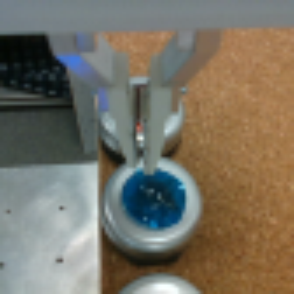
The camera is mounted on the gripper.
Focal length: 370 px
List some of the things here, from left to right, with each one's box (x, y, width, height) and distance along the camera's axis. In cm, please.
1. perforated metal plate: [0, 161, 102, 133]; 72.9 cm
2. black keyboard: [0, 35, 70, 63]; 186.5 cm
3. round silver metal container: [98, 102, 88, 52]; 27.9 cm
4. round silver metal container: [102, 158, 101, 104]; 23.3 cm
5. blue translucent gel: [122, 168, 64, 63]; 23.9 cm

